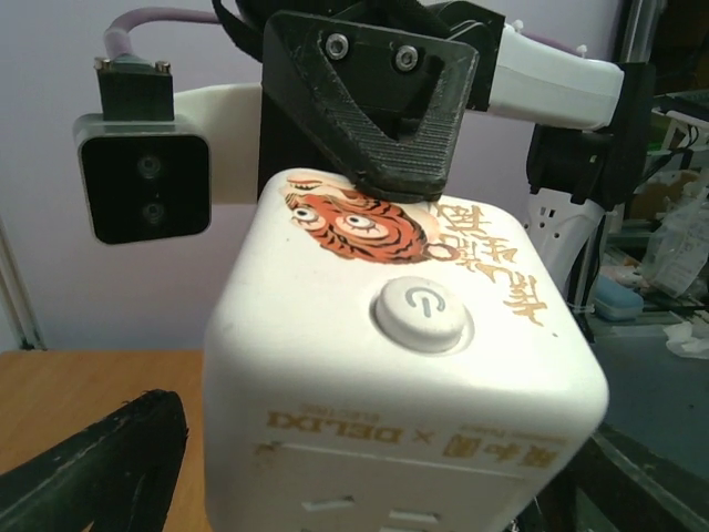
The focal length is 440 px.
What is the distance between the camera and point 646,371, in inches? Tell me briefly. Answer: From the lens, point 646,371 is about 25.9 inches away.
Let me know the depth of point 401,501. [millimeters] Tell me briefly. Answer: The z-distance from the camera to point 401,501 is 67 millimeters.
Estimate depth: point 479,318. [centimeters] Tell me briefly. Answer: The depth of point 479,318 is 6.3 centimeters.
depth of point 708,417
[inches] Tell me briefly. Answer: Measured from the camera, point 708,417 is 22.4 inches away.
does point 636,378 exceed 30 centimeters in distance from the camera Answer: Yes
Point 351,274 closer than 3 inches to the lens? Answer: Yes
